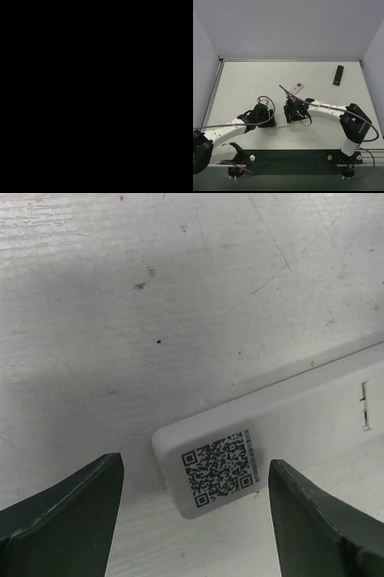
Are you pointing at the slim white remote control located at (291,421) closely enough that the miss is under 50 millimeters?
yes
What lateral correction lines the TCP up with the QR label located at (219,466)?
10 millimeters to the right
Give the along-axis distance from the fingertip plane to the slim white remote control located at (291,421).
21 millimeters
